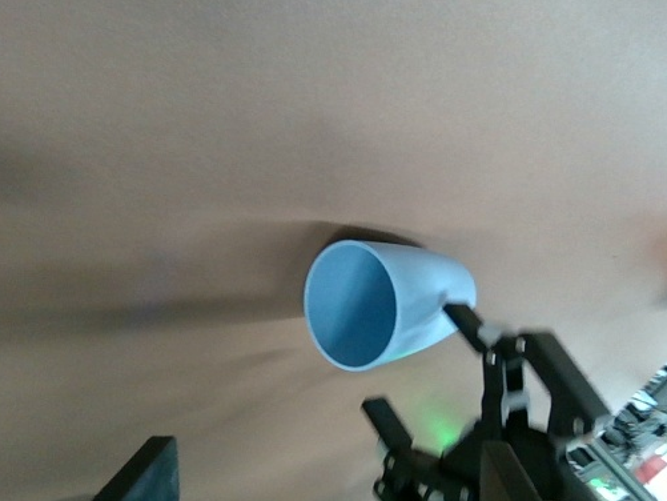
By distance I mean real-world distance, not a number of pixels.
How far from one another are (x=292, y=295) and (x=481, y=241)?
0.173 meters

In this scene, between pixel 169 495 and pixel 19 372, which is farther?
pixel 19 372

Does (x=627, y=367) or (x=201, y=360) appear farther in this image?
(x=627, y=367)

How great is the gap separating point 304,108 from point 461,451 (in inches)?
8.76

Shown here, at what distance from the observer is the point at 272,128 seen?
25.3cm

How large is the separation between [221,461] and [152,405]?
11.7 cm

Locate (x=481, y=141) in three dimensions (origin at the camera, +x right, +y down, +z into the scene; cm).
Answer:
(9.8, -7.2, 34.0)

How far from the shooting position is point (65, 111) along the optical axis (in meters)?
0.202

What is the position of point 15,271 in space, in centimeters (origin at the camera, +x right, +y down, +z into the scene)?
(-13.8, 0.9, 23.1)

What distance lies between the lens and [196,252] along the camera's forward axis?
0.275 metres

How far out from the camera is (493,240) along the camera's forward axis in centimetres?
42.8

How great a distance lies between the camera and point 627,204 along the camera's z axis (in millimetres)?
528

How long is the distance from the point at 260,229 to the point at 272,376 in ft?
0.459

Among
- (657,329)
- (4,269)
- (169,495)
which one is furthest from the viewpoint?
(657,329)

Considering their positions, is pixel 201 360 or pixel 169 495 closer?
pixel 169 495

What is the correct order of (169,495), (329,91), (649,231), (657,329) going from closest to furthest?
(169,495) < (329,91) < (649,231) < (657,329)

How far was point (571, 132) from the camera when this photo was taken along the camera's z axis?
0.391 m

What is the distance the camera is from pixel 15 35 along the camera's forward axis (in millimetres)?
181

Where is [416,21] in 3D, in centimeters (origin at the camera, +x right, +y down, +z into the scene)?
(4.1, -11.3, 25.7)

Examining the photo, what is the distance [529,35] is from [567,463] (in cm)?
24.6

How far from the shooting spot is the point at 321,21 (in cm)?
23.2

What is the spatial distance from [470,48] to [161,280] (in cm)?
21.0

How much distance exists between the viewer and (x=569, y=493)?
0.838ft
